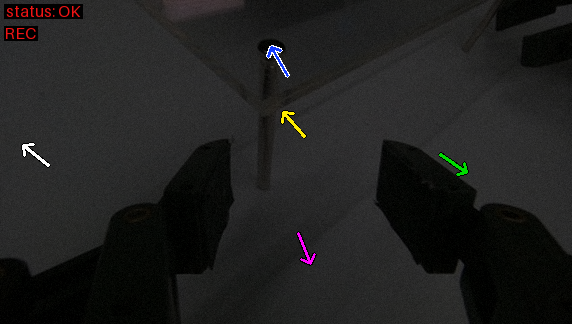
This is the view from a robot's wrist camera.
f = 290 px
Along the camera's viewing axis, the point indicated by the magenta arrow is 12 cm out.
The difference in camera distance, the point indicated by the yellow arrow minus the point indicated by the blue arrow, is 8 cm.
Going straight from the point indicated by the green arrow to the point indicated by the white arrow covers 22 cm.
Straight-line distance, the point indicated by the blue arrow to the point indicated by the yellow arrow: 8 cm.
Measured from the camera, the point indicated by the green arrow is 17 cm away.
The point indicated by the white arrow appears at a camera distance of 12 cm.
